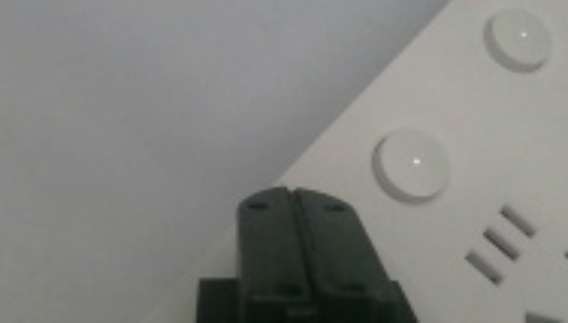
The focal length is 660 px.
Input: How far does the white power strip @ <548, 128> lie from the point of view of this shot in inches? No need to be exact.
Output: Estimated at 6 inches.
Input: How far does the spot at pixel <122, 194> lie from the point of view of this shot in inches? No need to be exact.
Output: Estimated at 6 inches.
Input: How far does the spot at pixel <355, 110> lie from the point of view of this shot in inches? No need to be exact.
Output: Estimated at 5 inches.
